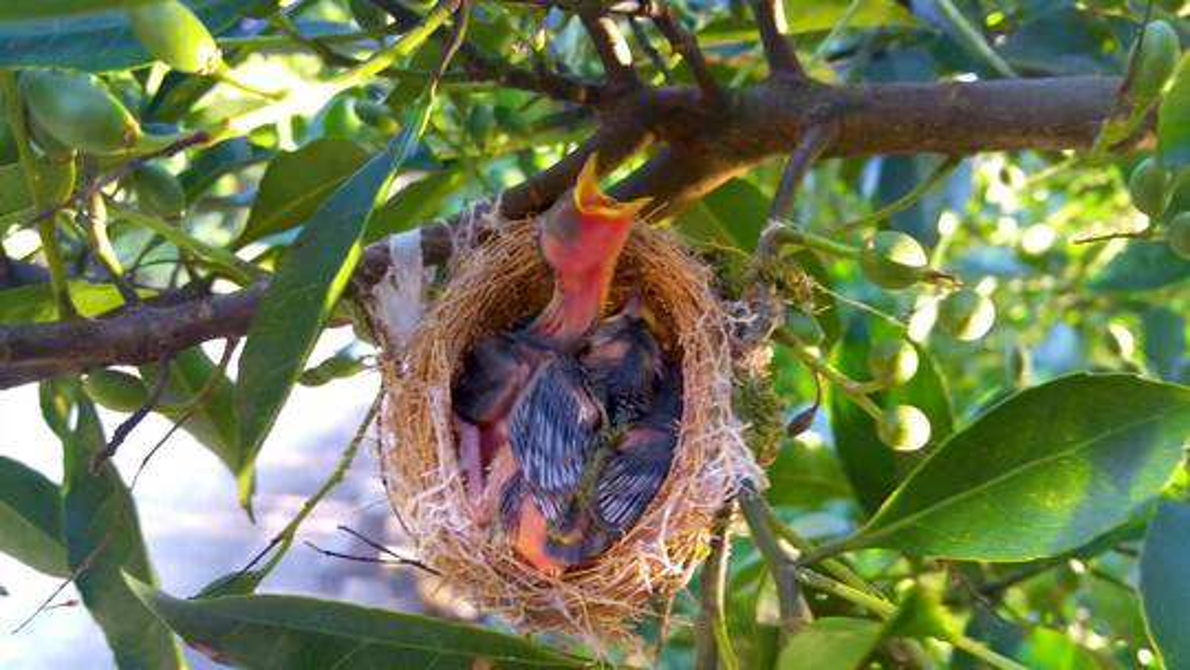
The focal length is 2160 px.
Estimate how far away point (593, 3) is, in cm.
36.4
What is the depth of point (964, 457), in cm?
34.0
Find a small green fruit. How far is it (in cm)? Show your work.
Position in the image: (78, 111)
Opposite edges: (20, 78), (135, 142)
Span in pixels = sqrt((135 - 20)^2 + (142 - 78)^2) = 132 px
Real span: about 1.9 cm
Depth = focal length * real span / span in pixels = 2160 * 1.9 / 132 = 31.1 cm
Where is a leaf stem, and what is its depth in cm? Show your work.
Position in the image: (774, 560)
Opposite edges: (745, 481), (801, 627)
Span in pixels = sqrt((801 - 745)^2 + (627 - 481)^2) = 156 px
Real span: about 2.5 cm
Depth = focal length * real span / span in pixels = 2160 * 2.5 / 156 = 34.6 cm
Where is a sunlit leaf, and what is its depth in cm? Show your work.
Position in the image: (307, 300)
Opposite edges: (241, 494), (408, 124)
Span in pixels = sqrt((408 - 241)^2 + (494 - 124)^2) = 406 px
Real span: about 5.9 cm
Depth = focal length * real span / span in pixels = 2160 * 5.9 / 406 = 31.4 cm
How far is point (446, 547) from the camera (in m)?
0.385
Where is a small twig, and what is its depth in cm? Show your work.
Position in the image: (309, 503)
Opposite edges: (228, 585), (382, 395)
Span in pixels = sqrt((382 - 228)^2 + (585 - 395)^2) = 245 px
Real span: about 4.2 cm
Depth = focal length * real span / span in pixels = 2160 * 4.2 / 245 = 37.0 cm
